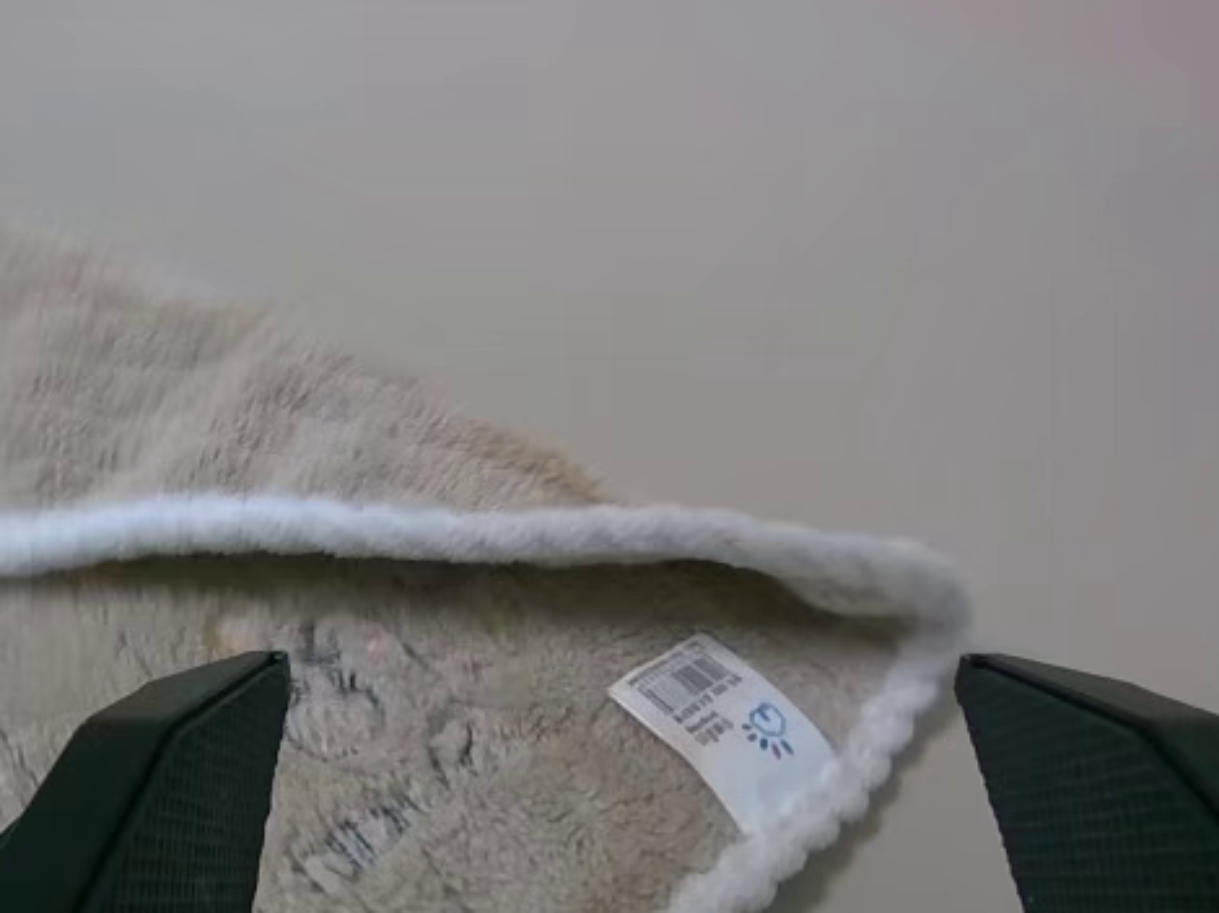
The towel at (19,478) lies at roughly 0.184 m from the camera.
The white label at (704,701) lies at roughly 0.174 m from the camera.
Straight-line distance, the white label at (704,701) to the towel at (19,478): 0.128 m.
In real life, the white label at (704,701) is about 0.033 m long.
